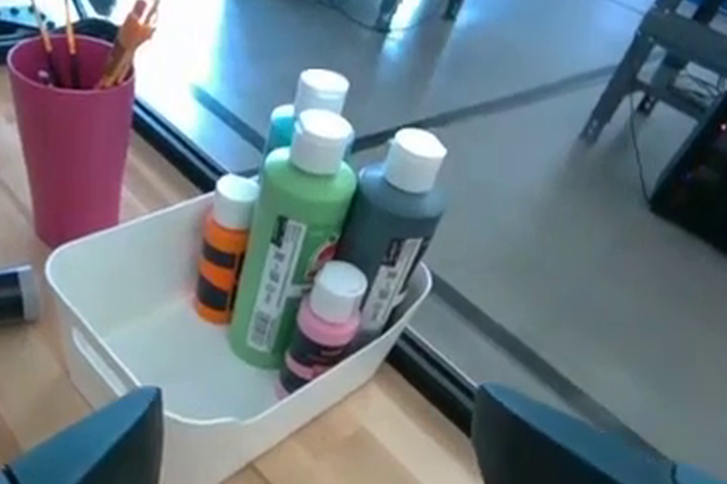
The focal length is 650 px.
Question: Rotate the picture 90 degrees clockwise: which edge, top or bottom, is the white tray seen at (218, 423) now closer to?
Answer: top

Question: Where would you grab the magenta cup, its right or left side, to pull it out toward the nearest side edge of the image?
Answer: left

